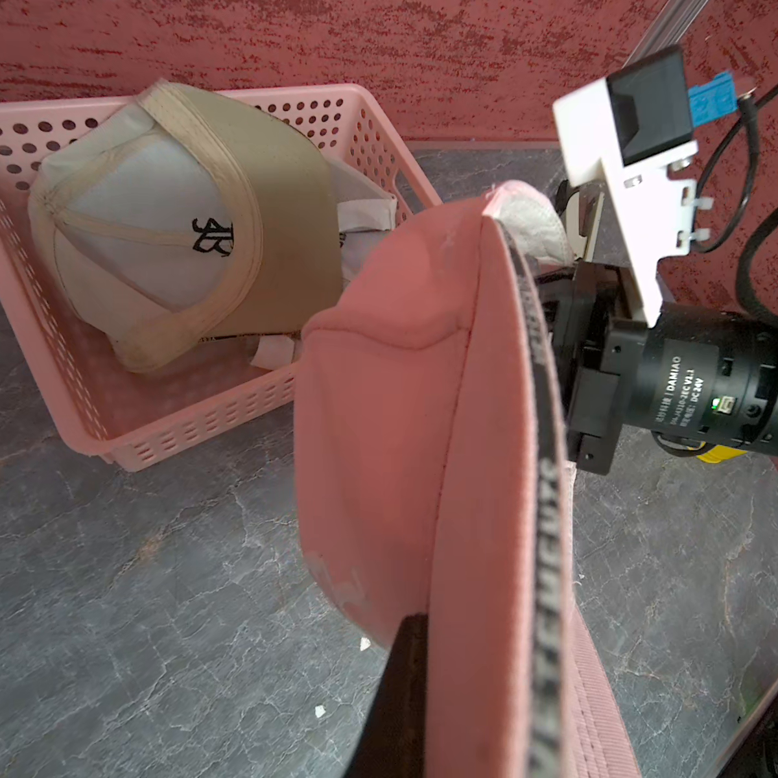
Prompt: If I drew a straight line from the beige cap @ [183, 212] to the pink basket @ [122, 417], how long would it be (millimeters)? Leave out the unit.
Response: 174

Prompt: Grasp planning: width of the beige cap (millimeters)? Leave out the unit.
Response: 224

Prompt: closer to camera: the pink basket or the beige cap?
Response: pink basket

